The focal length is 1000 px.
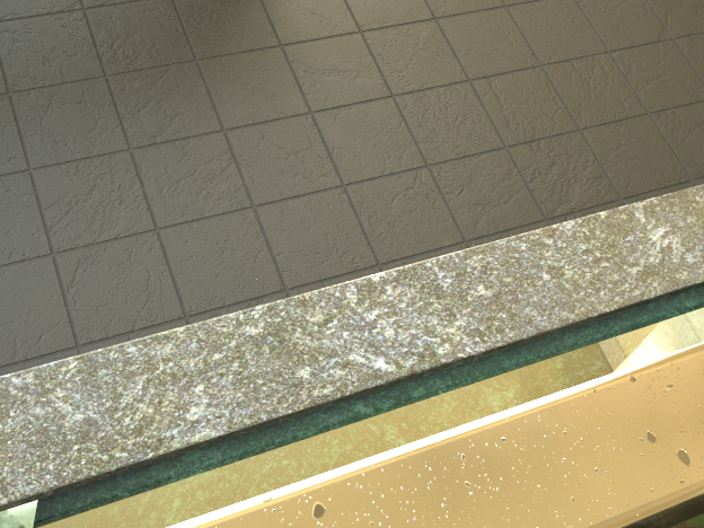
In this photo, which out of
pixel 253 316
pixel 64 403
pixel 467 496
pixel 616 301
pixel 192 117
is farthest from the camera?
pixel 192 117

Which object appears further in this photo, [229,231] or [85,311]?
[229,231]

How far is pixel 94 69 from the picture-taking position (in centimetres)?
166

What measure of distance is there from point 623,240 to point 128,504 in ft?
2.75

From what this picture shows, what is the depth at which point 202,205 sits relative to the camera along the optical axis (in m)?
1.57

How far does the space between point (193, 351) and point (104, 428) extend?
152 millimetres

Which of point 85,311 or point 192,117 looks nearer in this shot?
point 85,311

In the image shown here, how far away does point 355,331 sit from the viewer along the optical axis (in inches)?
55.9

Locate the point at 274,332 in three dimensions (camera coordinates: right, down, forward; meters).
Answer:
(-0.11, 0.09, 1.40)

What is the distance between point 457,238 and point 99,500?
0.67 m

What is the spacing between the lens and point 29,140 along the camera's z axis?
5.17 feet

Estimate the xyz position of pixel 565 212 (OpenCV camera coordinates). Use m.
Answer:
(0.36, -0.09, 1.69)

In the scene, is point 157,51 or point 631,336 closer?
point 631,336

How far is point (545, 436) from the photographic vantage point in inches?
25.7

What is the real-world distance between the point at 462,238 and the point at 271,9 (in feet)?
1.84

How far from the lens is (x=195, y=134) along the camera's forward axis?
1.63m

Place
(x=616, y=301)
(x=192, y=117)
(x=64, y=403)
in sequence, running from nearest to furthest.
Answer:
(x=64, y=403), (x=616, y=301), (x=192, y=117)

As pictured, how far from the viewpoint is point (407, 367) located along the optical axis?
1.41 m

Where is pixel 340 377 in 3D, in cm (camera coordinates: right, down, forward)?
(-2, 15, 138)

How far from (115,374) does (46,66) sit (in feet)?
1.98

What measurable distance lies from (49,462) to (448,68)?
98 cm

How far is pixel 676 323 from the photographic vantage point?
160cm

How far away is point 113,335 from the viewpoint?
1.44 metres
